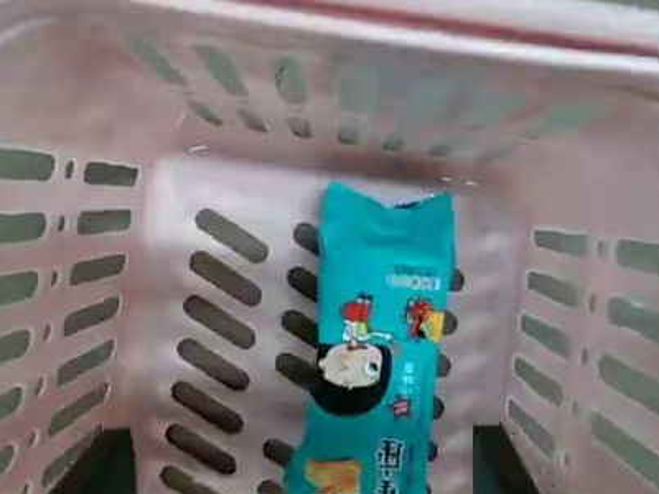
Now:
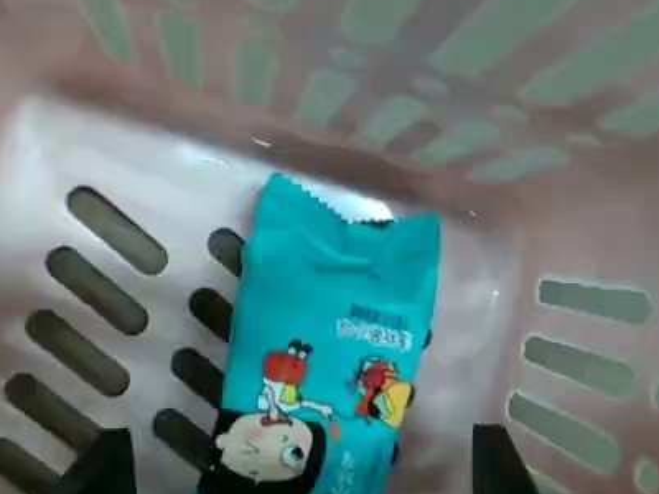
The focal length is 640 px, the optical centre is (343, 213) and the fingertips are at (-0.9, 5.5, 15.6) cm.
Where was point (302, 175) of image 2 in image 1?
[349, 177]
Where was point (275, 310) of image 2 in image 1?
[345, 274]
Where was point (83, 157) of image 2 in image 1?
[201, 189]
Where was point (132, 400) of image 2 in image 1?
[259, 349]
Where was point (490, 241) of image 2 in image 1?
[499, 203]
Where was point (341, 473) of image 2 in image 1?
[405, 376]
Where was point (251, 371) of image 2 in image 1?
[335, 317]
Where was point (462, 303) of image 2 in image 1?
[483, 252]
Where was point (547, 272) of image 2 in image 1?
[537, 224]
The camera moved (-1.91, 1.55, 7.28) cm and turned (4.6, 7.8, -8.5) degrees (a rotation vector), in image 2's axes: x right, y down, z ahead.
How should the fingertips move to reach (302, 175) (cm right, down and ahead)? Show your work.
In image 1: (349, 177)
Lens distortion: small
Corrected for the turn = (349, 177) rotated by (-4.6, -7.8, 8.5) degrees = (263, 223)
Disparity in y = 223 - 175 = 48 px
Pixels from centre = 223 - 213 = 10 px
Depth = (focal length · move down - pixels from centre · move ahead) / disparity = (640 · 1.55 - 10 · 7.28) / 48 = (992 - 72.8) / 48 = 919.2 / 48 = 19.2 cm
Right of the camera = (x - centre x) · depth / focal length = (302 - 343) · 19.2 / 640 = -1.2 cm
Down from the camera = (y - centre y) · depth / focal length = (175 - 213) · 19.2 / 640 = -1.1 cm
Offset = (right, down, depth) - fingertips = (-1.2, -1.1, 19.2) - (-0.9, 5.5, 15.6) = (-0.3, -6.6, 3.6) cm
Would closing now pinch that exact spot? no
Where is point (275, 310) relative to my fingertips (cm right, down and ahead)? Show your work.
In image 1: (345, 274)
Lens distortion: small
Corrected for the turn = (345, 274) rotated by (-4.6, -7.8, 8.5) degrees = (244, 320)
Disparity in x = 244 - 275 = -31 px
Pixels from centre = 244 - 343 = -99 px
Depth = (focal length · move right - pixels from centre · move ahead) / disparity = (640 · (-1.91) - (-99) · 7.28) / (-31) = (-1222.4 - (-720.72)) / (-31) = -501.68 / (-31) = 16.2 cm
Right of the camera = (x - centre x) · depth / focal length = (275 - 343) · 16.2 / 640 = -1.7 cm
Down from the camera = (y - centre y) · depth / focal length = (310 - 213) · 16.2 / 640 = 2.5 cm
Offset = (right, down, depth) - fingertips = (-1.7, 2.5, 16.2) - (-0.9, 5.5, 15.6) = (-0.8, -3.0, 0.6) cm
Would closing now pinch that exact spot? no
